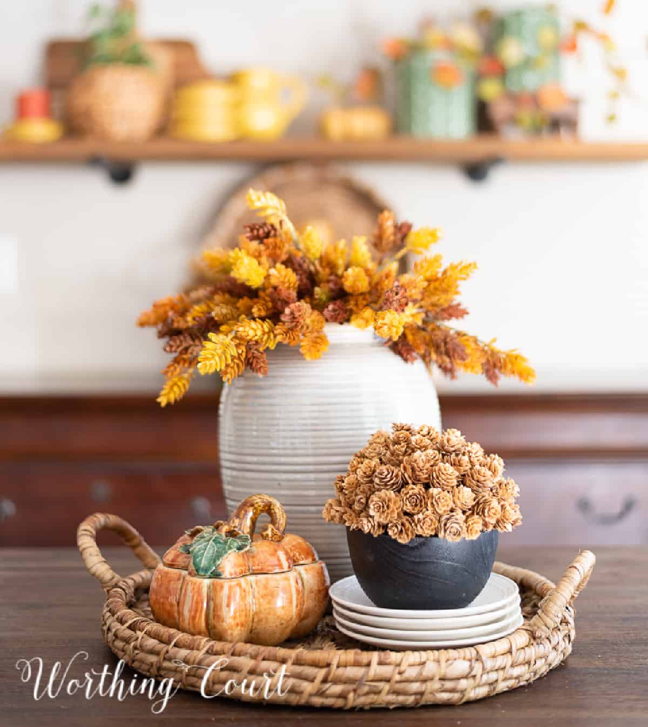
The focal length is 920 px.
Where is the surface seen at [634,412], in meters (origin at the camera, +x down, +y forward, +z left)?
(0.12, 2.18, -0.74)

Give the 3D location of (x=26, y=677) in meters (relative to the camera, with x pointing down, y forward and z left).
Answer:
(0.25, 0.73, 0.24)

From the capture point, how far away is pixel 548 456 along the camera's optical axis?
2.18 m

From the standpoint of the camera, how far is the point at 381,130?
2568 mm

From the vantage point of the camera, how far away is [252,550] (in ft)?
2.49

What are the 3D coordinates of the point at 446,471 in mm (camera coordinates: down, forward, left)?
(86, 730, -98)

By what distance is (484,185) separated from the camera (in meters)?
2.78

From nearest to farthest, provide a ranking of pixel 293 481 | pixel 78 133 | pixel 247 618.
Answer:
pixel 247 618 → pixel 293 481 → pixel 78 133

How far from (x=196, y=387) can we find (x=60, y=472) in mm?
480

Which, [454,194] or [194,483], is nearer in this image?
[194,483]

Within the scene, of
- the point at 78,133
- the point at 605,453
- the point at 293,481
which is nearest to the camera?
the point at 293,481

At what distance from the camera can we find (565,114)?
100 inches

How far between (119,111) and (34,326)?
0.72m

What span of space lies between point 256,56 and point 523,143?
85 centimetres

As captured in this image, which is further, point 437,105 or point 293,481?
point 437,105

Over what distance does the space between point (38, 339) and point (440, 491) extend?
229 centimetres

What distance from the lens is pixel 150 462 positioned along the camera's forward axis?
2.21m

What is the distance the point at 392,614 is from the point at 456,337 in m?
0.34

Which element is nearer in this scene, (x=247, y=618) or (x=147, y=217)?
(x=247, y=618)

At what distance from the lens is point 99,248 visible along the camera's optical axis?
2.79 metres

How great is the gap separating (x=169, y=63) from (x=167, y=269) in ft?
1.98

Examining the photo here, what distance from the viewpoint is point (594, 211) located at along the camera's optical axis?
110 inches

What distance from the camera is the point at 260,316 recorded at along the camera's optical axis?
910 millimetres
